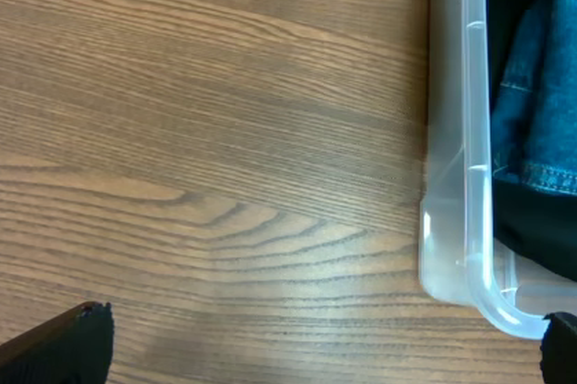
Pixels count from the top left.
Laterally, the container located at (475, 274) lies away from the gripper tips by 71 mm to the right.
Depth-wise, along the approach, the container lies in front of the fingers by 97 mm.
